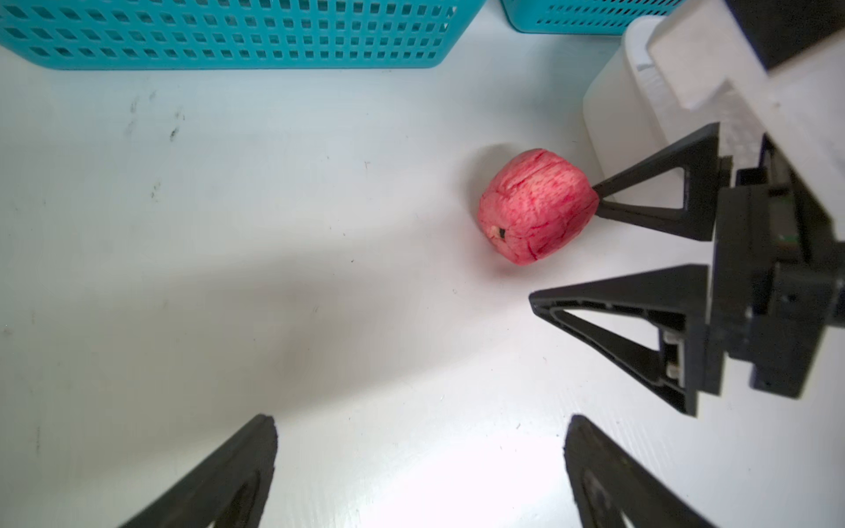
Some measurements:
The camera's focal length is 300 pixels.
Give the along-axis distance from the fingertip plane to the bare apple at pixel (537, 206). I'd say 0.114 m.
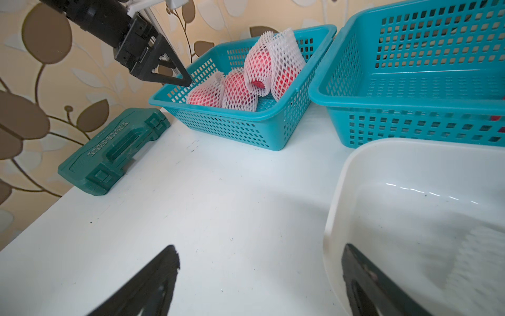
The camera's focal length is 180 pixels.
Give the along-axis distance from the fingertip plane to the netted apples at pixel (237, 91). I'd say 0.334 m.
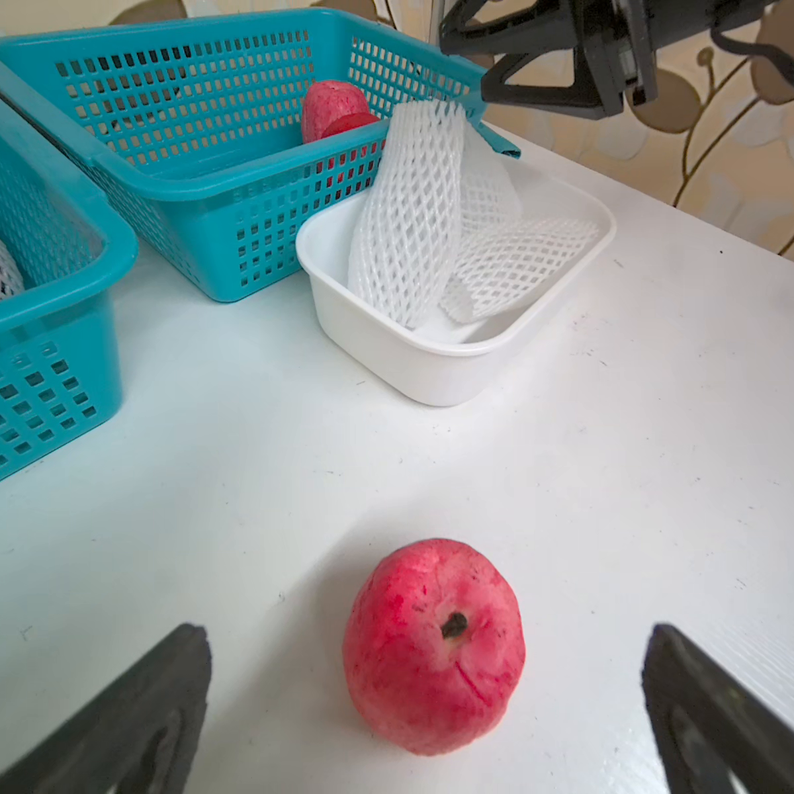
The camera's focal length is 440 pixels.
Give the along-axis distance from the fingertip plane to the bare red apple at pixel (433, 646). I'd say 0.035 m.
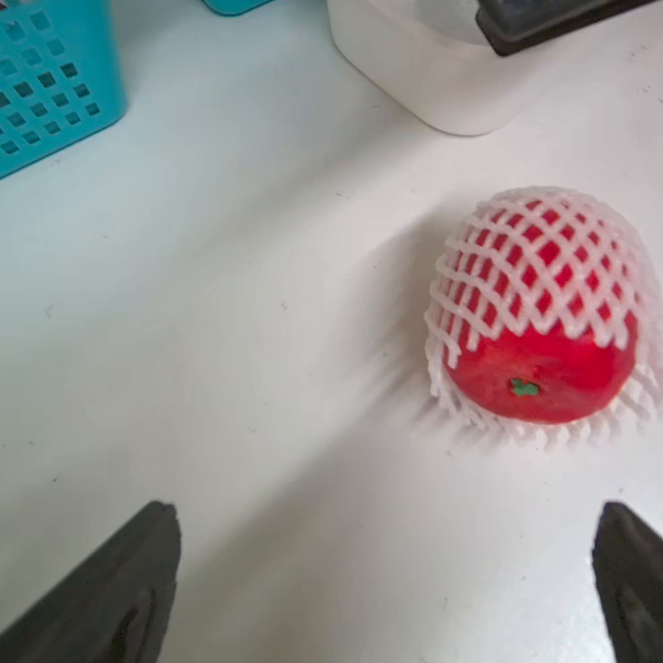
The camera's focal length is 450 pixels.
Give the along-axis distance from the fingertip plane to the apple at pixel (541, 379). I'd say 0.053 m.
